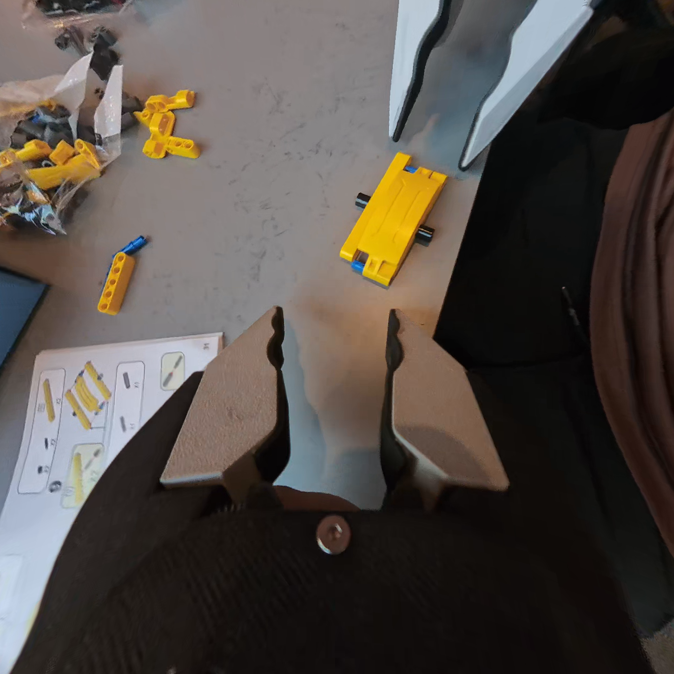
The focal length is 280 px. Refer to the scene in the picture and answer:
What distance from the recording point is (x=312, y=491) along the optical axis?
14.4 cm

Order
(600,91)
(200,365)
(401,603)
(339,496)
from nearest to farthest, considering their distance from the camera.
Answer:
1. (401,603)
2. (339,496)
3. (200,365)
4. (600,91)

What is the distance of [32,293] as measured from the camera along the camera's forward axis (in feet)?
0.602

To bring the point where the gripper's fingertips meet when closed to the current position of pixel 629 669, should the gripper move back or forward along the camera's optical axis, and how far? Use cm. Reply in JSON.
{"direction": "back", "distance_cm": 11.3}

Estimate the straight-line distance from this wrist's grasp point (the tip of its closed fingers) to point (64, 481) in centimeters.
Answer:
18.1

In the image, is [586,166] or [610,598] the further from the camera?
[586,166]

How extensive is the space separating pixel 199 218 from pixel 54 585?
0.614 ft

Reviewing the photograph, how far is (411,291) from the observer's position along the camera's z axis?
156 millimetres

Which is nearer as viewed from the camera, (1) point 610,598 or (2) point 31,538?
(1) point 610,598

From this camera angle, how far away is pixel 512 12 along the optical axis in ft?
0.583

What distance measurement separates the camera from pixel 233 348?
10.2 cm

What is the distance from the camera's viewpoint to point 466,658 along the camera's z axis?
38 mm

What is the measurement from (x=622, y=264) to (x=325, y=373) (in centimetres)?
23.0

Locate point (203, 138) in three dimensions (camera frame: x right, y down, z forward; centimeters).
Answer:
(-9.3, -13.8, 19.7)

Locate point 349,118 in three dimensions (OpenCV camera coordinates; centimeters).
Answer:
(0.8, -14.0, 18.2)

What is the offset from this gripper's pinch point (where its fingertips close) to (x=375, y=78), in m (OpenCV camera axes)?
(0.026, -0.154, 0.032)

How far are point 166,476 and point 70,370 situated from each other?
0.170 meters

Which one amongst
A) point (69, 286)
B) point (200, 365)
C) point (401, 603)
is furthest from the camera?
point (69, 286)

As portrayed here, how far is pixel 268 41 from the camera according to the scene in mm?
204

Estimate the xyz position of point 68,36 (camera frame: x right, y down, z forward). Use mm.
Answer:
(-218, -244, 229)

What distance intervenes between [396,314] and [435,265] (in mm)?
53

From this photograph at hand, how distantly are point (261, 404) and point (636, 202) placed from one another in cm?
30.1

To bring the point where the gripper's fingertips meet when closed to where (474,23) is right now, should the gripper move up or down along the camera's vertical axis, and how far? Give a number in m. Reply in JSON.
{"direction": "up", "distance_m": 0.185}

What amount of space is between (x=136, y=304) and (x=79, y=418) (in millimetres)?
74

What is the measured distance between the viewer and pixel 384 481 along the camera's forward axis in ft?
0.459

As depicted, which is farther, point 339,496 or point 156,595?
point 339,496

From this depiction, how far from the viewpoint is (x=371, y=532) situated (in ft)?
0.164
